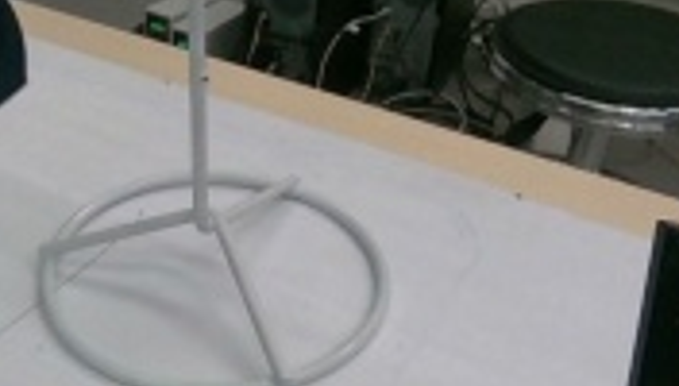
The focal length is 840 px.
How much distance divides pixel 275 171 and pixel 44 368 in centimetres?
15.8

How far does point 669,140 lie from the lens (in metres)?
1.850

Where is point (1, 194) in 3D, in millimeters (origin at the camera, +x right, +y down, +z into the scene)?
(-154, 1, 364)

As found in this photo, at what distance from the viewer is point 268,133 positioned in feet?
1.414

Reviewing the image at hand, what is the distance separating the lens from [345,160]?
0.414m

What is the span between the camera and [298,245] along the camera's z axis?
1.167 feet

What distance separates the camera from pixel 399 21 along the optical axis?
181.1 centimetres

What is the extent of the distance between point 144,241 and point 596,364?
180mm

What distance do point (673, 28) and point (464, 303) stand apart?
982 mm

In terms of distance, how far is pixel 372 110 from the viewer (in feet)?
1.658

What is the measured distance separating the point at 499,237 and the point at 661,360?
275 millimetres

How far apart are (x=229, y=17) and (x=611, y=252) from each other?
5.202 feet

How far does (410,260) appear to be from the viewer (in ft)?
1.159

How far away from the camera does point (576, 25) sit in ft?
3.904

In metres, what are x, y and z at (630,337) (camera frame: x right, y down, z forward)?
(0.105, 0.054, 0.329)

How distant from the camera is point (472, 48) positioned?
210.4 centimetres

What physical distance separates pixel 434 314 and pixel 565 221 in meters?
0.092

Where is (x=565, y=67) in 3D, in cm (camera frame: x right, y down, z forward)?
(26.5, -15.0, 108.0)
